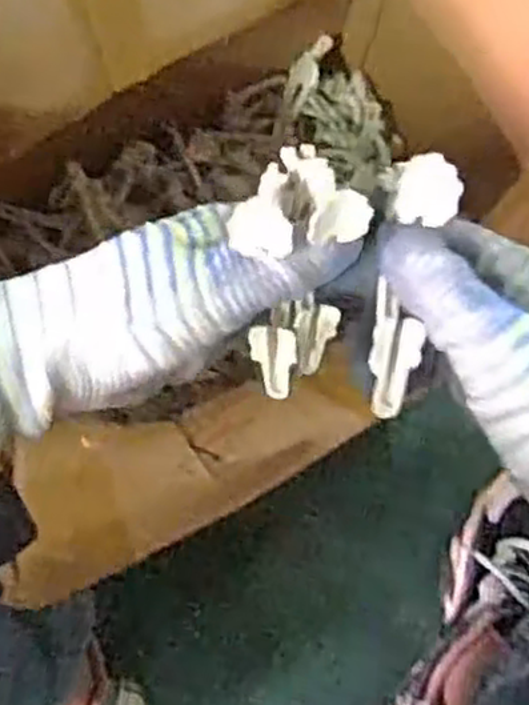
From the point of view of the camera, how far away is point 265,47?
2.469 ft

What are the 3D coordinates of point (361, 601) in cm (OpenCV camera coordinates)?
(8.2, 20.8, 83.6)

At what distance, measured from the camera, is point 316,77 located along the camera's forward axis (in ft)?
2.469

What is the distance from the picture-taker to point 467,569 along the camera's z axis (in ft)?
2.475

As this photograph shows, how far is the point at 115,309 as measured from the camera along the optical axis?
12.06 inches

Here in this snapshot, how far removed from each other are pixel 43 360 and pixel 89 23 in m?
0.289

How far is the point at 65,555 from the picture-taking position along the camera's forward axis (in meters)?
0.410

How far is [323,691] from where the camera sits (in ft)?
2.701

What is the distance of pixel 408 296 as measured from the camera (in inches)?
12.58

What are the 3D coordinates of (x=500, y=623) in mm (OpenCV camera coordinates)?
(160, 181, 677)

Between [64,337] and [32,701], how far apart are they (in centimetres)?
37.0

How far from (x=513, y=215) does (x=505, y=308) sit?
274 mm

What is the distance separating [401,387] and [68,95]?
0.343m

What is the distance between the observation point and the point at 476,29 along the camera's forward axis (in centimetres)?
55.9

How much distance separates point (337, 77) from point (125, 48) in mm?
266

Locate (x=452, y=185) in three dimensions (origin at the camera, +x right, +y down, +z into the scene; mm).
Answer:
(61, -55, 303)

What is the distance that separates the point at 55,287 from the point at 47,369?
0.091 feet

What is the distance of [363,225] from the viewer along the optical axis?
299 millimetres
